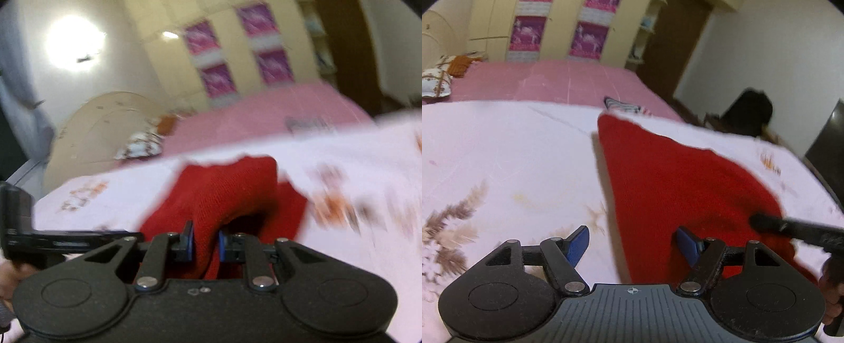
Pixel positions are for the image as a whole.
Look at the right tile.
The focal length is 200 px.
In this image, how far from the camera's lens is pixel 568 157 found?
22.2cm

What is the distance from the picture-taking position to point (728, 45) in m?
2.12

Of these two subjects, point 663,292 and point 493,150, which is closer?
point 663,292

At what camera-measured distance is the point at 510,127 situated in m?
0.23

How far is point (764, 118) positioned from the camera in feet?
5.89

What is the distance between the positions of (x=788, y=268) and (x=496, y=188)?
0.23 m

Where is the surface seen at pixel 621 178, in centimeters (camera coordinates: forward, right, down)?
(17.8, -1.0, -0.5)

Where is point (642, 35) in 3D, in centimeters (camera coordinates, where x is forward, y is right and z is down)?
(225.4, 13.5, -213.7)

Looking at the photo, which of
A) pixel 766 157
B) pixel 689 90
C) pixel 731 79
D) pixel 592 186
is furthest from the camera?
pixel 689 90

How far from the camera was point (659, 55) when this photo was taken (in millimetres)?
2595

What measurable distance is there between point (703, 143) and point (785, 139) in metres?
2.02

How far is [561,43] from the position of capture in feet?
5.66

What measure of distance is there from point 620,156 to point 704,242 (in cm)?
12.4

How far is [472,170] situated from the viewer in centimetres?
15.8

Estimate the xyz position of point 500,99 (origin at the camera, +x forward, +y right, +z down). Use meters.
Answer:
(0.776, -0.677, -0.432)

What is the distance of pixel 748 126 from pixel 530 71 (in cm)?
221.0

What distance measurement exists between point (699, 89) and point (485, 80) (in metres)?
2.89

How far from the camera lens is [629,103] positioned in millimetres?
1025

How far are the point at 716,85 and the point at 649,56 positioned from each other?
1098 mm

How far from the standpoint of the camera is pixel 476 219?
13.0 cm

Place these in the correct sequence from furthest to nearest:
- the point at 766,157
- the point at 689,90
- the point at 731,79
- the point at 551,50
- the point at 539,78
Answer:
the point at 689,90 > the point at 731,79 > the point at 551,50 > the point at 539,78 > the point at 766,157

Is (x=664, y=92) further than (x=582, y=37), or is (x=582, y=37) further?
(x=664, y=92)
